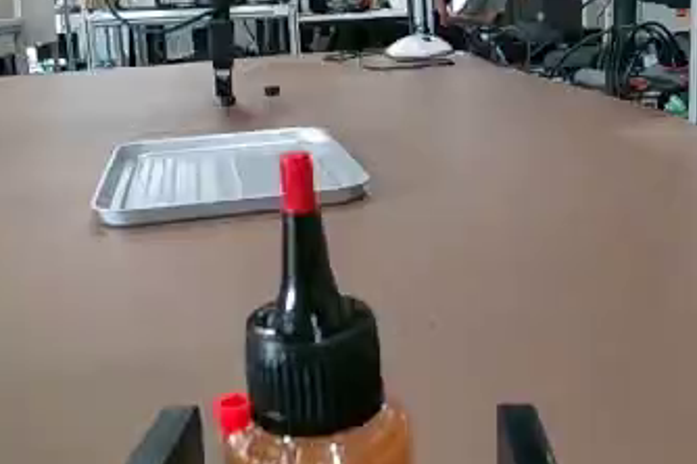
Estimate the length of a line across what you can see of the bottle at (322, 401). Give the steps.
Real size ≈ 2.9 cm
Edges: (217, 414), (383, 395)
Size in the image = sqrt((383 - 217)^2 + (414 - 395)^2) = 167 px
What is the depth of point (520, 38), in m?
1.511
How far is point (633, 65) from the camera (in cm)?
116.3
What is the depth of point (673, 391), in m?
0.304
